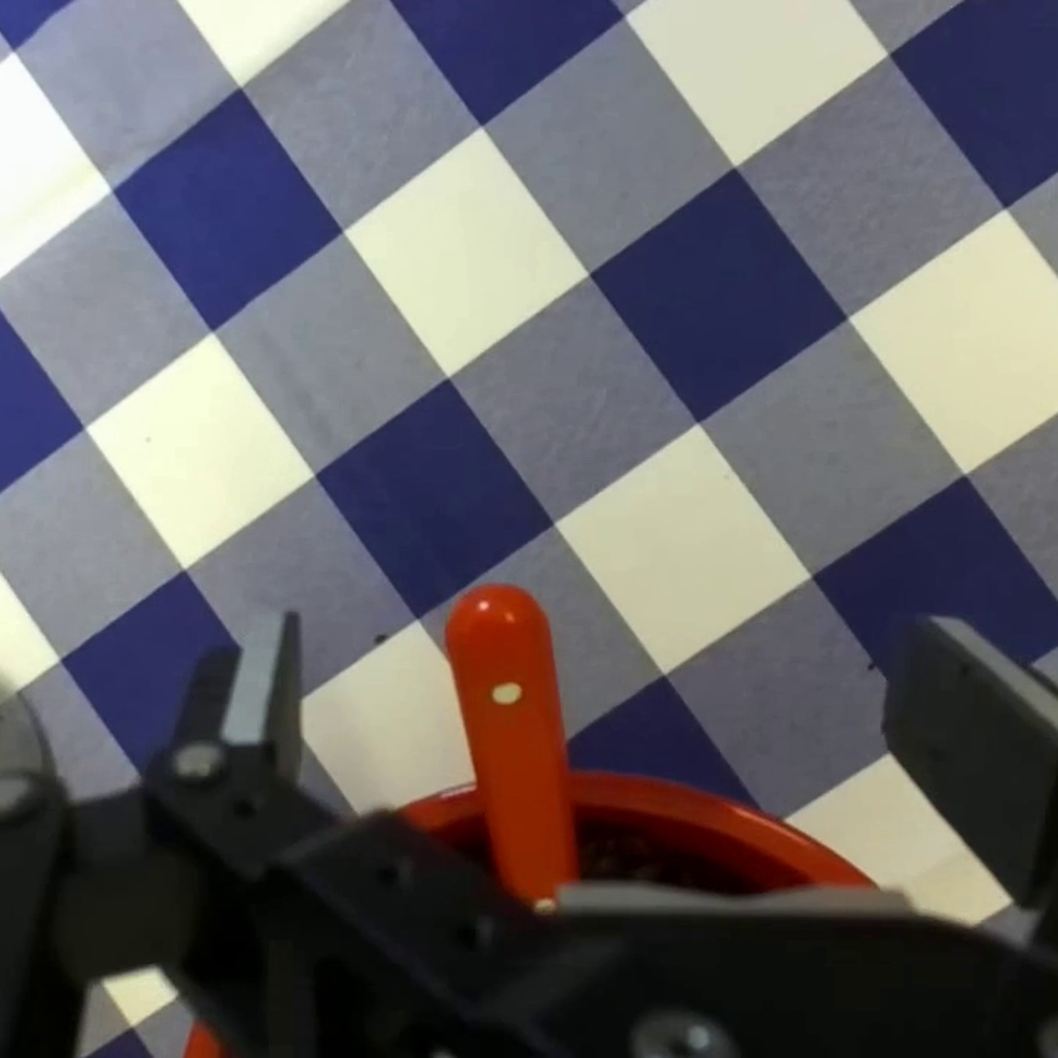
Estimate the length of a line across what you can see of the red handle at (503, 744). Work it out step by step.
Real span ≈ 1.6 cm
Endpoints: (469, 750), (563, 734)
Apparent span = √((563 − 469)² + (750 − 734)²) = 95 px
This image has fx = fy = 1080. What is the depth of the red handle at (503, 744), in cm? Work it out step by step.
Depth = focal length × real span ÷ apparent span = 1080 × 1.6 ÷ 95 = 18.2 cm
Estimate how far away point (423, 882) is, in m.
0.090
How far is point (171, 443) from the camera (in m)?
0.266
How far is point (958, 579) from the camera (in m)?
0.244
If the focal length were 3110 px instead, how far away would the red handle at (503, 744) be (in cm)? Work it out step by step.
Depth = focal length × real span ÷ apparent span = 3110 × 1.6 ÷ 95 = 52.4 cm
